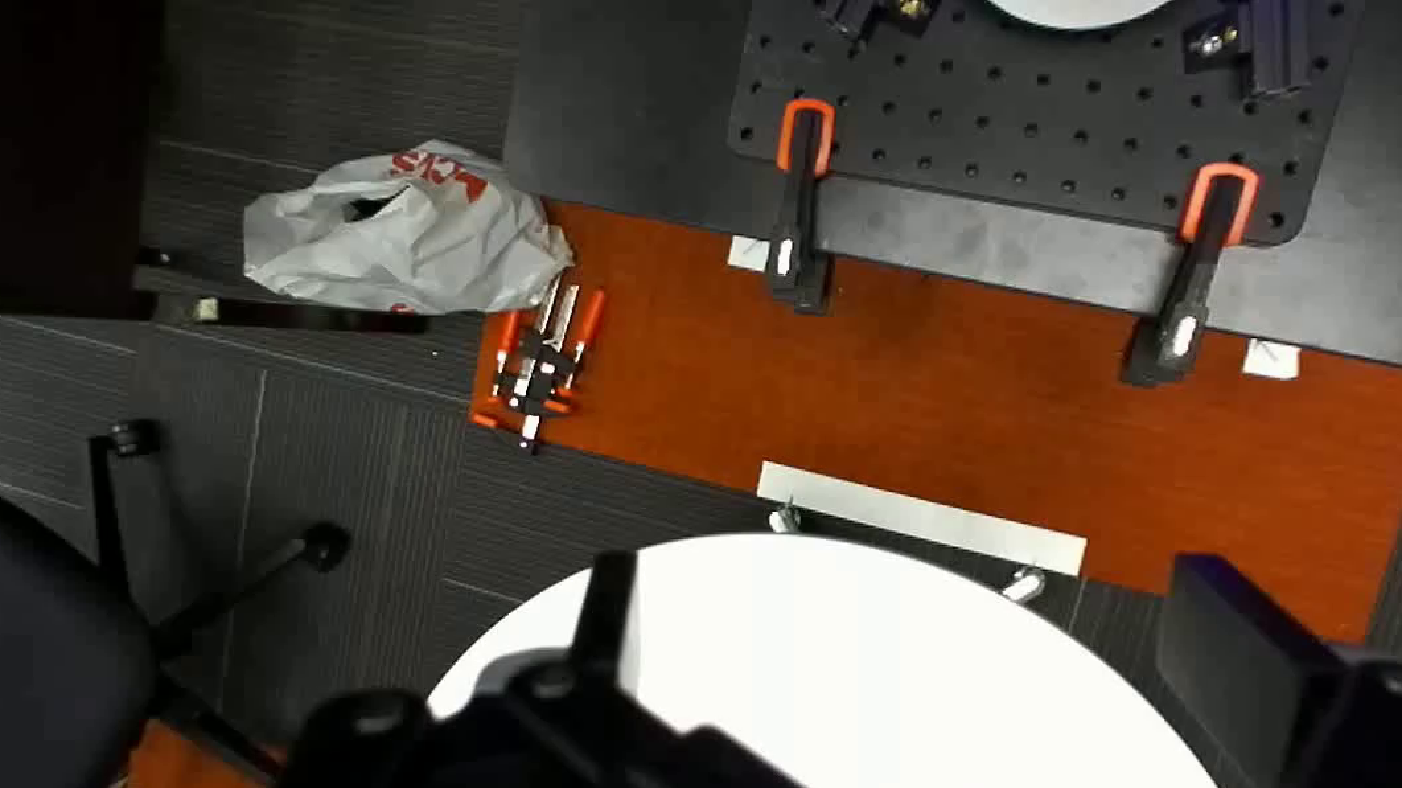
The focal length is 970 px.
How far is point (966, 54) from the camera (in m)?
0.562
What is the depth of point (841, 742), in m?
0.600
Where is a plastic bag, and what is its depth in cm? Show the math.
Pixel: (412, 233)
Edges: (245, 231), (547, 223)
Size in the image = sqrt((547 - 245)^2 + (231 - 223)^2) = 302 px
True size: about 38.5 cm
Depth = focal length * true size / size in the image = 970 * 38.5 / 302 = 123.7 cm
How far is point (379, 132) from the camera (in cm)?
143.2
